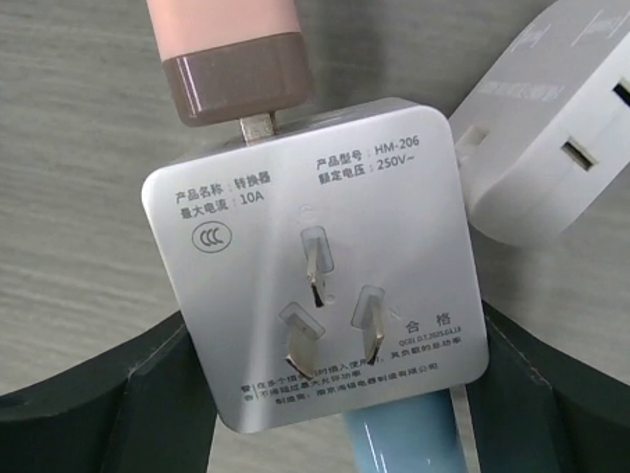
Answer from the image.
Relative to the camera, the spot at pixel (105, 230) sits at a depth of 20.0 centimetres.
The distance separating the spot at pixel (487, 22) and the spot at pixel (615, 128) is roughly 7.0 centimetres.
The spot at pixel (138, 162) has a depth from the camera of 19.1 centimetres.
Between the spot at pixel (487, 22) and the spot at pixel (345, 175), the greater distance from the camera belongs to the spot at pixel (487, 22).
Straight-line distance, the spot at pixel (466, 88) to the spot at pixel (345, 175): 7.5 centimetres.
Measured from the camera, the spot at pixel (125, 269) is 20.0 centimetres away.
